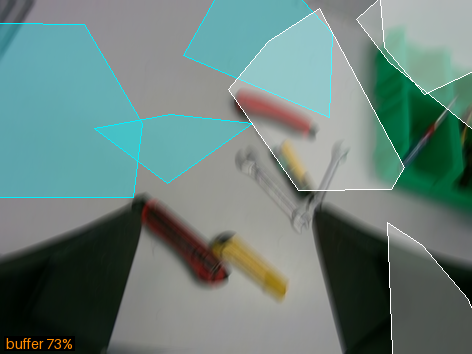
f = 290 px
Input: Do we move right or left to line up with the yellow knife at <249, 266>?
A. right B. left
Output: A
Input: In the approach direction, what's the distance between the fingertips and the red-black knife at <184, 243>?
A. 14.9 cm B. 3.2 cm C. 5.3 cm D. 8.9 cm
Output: D
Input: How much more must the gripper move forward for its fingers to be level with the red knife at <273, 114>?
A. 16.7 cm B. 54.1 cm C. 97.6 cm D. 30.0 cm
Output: D
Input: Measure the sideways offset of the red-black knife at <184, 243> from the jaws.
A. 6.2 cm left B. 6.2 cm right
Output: A
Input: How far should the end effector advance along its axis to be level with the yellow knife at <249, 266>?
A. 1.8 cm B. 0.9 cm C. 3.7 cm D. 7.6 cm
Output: D
